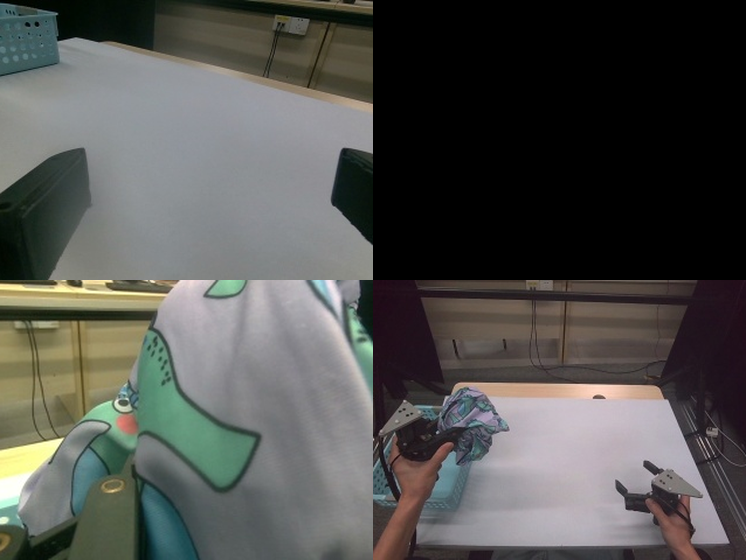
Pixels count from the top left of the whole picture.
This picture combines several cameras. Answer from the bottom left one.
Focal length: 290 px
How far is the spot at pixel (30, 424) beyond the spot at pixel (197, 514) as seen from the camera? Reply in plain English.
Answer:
The distance from the camera to the spot at pixel (30, 424) exceeds that to the spot at pixel (197, 514) by 62.5 inches.
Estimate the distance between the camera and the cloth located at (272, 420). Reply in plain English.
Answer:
From where the picture was taken, the cloth located at (272, 420) is about 2.4 inches away.
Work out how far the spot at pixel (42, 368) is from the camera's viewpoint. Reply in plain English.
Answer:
The spot at pixel (42, 368) appears at a camera distance of 54.9 inches.
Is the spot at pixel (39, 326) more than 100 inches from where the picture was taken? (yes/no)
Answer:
No.
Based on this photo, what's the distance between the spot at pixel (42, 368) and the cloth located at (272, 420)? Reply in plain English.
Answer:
The distance separating the spot at pixel (42, 368) and the cloth located at (272, 420) is roughly 60.0 inches.
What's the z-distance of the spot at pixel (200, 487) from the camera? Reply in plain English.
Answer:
The range from the camera to the spot at pixel (200, 487) is 2.7 inches.
